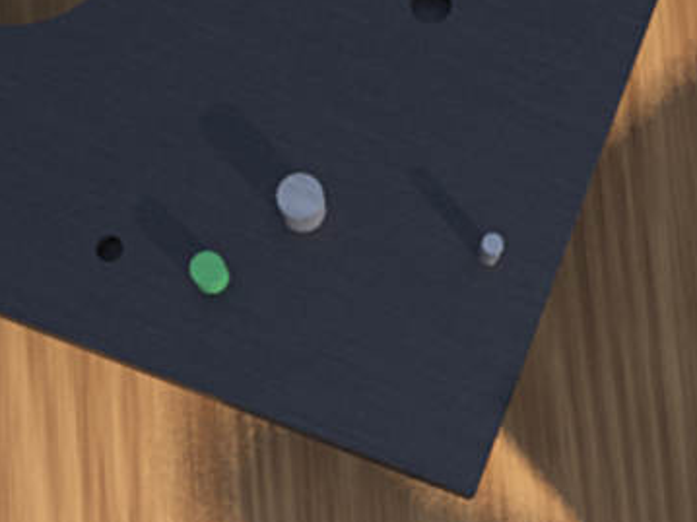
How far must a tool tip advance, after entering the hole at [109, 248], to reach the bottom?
Around 1 centimetre.

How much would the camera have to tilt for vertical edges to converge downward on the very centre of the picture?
Around 9 deg.

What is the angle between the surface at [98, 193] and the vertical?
Around 90 deg.

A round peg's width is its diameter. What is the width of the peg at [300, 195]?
Around 1 centimetre.

